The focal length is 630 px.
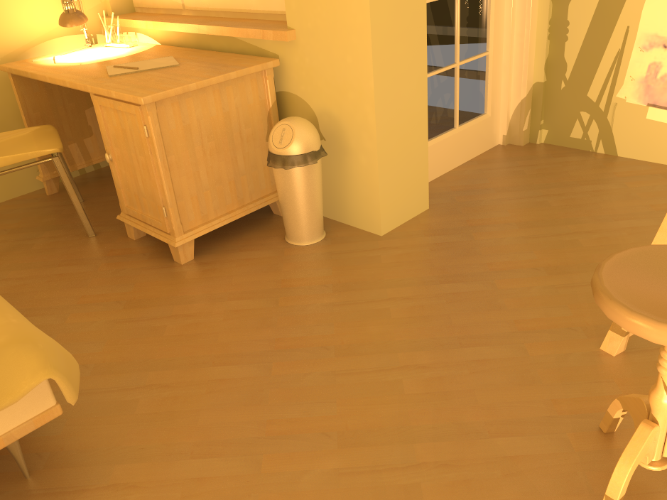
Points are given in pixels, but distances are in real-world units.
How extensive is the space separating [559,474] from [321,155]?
153 centimetres

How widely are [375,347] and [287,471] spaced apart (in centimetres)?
56

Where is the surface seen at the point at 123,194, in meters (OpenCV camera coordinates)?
(-0.93, -0.24, 2.78)

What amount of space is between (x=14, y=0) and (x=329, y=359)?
2628 millimetres

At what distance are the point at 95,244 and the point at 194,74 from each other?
0.93 metres

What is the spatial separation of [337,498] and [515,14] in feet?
8.84

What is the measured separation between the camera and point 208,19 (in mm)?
3098

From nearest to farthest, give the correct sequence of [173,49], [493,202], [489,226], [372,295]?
[372,295], [489,226], [493,202], [173,49]

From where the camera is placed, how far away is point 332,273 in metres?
2.48

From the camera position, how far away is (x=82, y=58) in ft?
10.2

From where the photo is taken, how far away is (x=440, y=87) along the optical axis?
3.09m

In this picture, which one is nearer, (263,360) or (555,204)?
(263,360)

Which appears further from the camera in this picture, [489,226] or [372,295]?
[489,226]

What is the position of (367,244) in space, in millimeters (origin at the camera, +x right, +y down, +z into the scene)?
(144, -23, 2672)

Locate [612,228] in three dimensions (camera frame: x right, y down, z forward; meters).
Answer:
(1.15, -0.09, 2.62)

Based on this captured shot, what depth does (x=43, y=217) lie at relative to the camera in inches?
127

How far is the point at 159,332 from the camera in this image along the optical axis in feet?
7.28

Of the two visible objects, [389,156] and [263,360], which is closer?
[263,360]

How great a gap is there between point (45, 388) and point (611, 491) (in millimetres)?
1353

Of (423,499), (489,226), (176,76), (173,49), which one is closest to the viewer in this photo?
(423,499)

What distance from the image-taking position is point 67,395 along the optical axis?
1.51 metres

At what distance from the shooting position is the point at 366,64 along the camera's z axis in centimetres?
240

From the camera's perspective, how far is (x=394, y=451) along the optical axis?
165 cm
